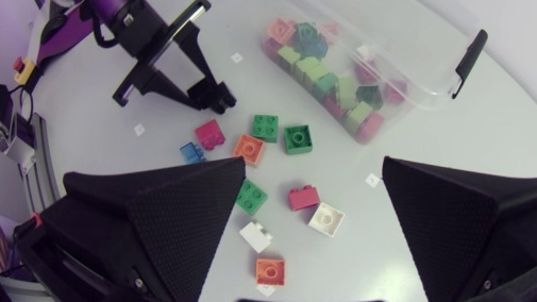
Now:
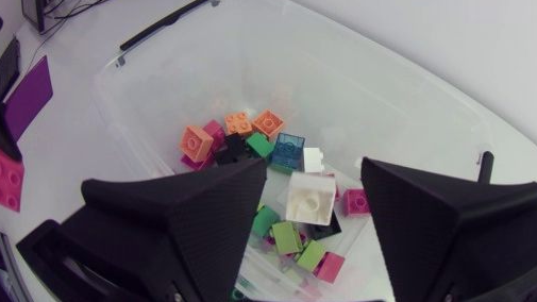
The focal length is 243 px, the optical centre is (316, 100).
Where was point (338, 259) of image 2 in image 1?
[379, 121]
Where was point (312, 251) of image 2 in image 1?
[360, 111]
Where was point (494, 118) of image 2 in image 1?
[507, 79]
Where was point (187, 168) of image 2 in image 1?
[269, 48]
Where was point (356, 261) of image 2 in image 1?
[389, 138]
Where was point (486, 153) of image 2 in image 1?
[481, 33]
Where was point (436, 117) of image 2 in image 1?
[452, 21]
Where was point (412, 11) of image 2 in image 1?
out of view
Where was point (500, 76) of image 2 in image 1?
[513, 43]
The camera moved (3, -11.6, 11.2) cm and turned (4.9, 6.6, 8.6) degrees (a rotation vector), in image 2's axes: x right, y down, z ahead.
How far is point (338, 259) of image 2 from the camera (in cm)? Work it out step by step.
Same point in image 1: (379, 121)
Lens distortion: too large to triangulate
Estimated depth ≈ 20.6 cm
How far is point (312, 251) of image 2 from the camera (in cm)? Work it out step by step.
Same point in image 1: (360, 111)
Lens distortion: too large to triangulate
Estimated depth ≈ 20.9 cm
